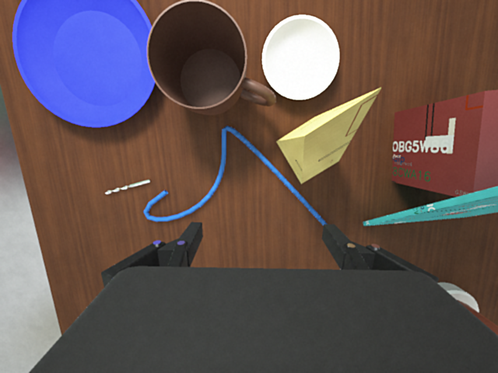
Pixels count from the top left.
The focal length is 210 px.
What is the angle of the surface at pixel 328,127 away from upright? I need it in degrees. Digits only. 27
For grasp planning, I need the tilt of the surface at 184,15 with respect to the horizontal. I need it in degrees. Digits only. 89
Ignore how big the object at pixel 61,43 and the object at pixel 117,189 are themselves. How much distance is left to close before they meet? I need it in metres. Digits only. 0.075
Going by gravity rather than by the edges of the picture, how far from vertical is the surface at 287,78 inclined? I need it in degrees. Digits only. 87
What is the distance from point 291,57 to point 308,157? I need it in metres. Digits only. 0.142
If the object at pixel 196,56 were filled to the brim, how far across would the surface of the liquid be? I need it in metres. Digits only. 0.085
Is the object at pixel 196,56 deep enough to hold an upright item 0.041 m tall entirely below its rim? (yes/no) Yes.
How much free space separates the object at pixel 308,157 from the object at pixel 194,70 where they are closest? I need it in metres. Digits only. 0.037
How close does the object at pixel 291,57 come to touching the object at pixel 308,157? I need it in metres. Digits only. 0.022
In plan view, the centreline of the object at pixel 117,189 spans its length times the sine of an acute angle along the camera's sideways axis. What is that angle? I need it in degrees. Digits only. 79
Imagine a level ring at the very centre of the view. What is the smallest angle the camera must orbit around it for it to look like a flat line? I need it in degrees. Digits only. 79
